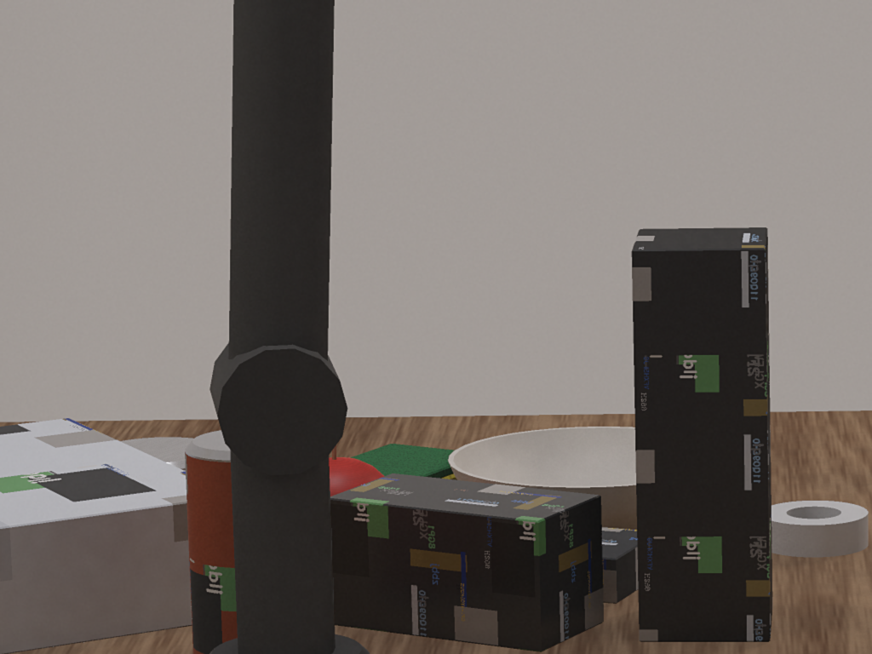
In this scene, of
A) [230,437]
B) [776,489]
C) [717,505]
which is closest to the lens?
[230,437]

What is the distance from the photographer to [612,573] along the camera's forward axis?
2068 millimetres

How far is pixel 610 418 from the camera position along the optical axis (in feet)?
8.42

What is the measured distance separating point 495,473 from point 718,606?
33.6cm

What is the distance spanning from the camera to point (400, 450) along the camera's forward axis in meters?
2.32

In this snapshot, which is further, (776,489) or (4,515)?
(776,489)

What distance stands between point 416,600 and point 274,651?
188mm

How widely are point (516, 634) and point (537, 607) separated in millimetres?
21

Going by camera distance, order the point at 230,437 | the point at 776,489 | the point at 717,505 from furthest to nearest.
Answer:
the point at 776,489 > the point at 717,505 > the point at 230,437

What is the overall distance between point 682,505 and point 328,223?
27.8 centimetres

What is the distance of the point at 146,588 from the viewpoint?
203.4cm

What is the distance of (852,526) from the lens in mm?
2167

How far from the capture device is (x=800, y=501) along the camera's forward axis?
221.8cm

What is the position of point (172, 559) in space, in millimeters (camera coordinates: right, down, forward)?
(-143, 126, 2039)

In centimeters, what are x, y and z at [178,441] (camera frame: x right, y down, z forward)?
(-16.1, 7.2, 236.1)

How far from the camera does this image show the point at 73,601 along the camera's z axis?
2016mm

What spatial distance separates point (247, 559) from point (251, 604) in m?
0.02

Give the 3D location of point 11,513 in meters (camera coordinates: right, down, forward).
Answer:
(-0.228, 0.100, 2.021)

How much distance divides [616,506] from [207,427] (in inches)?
18.95

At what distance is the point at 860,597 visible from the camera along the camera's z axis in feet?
6.79

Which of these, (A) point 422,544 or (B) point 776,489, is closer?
(A) point 422,544

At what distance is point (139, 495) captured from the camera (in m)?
2.06

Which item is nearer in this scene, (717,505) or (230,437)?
(230,437)
